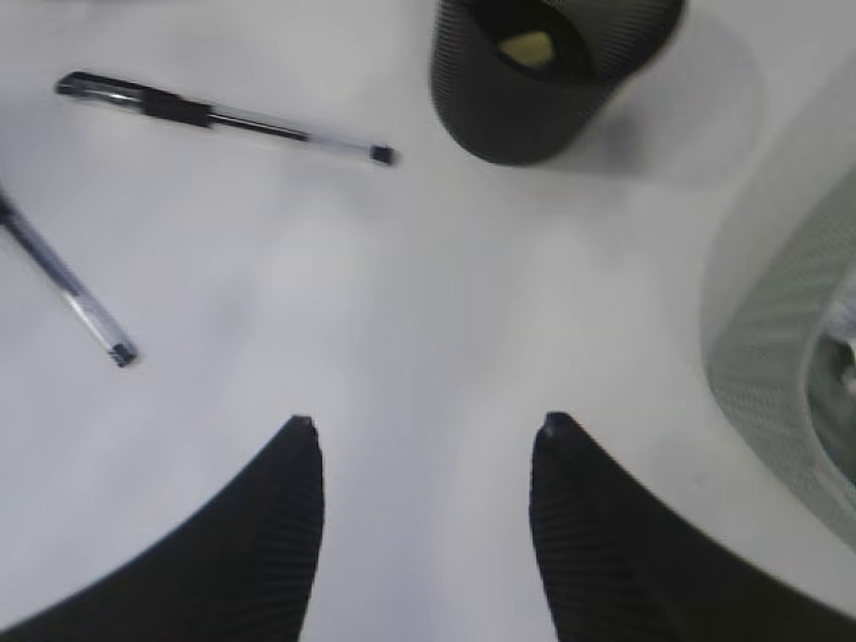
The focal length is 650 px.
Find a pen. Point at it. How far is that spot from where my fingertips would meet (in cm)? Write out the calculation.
Where the fingertips would meet: at (424, 433), depth ≈ 12.1 cm
Pen: at (82, 86), depth ≈ 29.6 cm
Ahead = object depth - fingertip depth = 29.6 - 12.1 = 17.5 cm
Right of the fingertips ≈ -15.4 cm
Down from the fingertips ≈ -11.9 cm
Straight-line distance = √(ahead² + right² + down²) = √(17.5² + (-15.4)² + (-11.9)²) = 26.2 cm
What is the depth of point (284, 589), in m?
0.091
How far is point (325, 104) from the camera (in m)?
0.306
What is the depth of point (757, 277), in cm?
31.1
